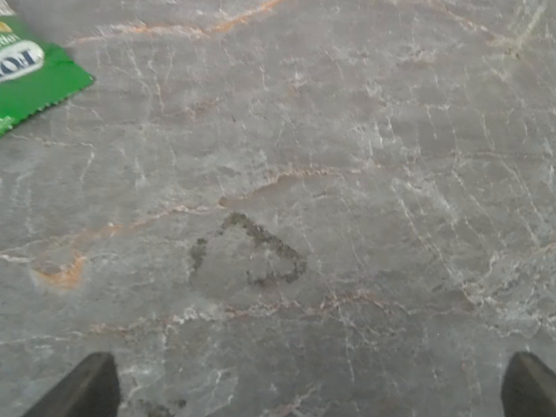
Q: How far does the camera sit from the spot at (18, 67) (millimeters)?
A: Approximately 239 mm
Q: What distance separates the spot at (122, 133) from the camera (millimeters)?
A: Approximately 236 mm
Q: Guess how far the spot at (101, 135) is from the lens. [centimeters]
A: Approximately 23.4 cm
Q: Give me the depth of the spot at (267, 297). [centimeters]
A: Approximately 19.7 cm
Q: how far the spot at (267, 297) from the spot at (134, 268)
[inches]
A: Approximately 2.2 in
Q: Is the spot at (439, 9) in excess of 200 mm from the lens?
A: Yes
